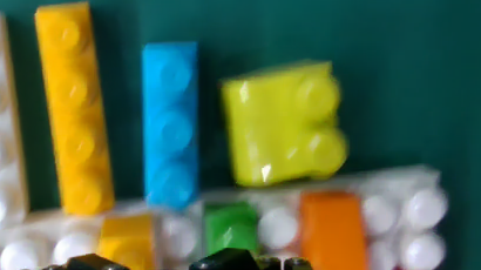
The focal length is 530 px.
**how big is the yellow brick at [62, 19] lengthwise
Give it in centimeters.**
12.6cm

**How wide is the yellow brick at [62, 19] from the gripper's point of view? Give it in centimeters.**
3.3cm

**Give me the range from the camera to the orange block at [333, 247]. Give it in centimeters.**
32.4cm

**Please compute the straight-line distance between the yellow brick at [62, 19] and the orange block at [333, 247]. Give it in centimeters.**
21.1cm

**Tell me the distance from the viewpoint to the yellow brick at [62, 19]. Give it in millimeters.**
301mm

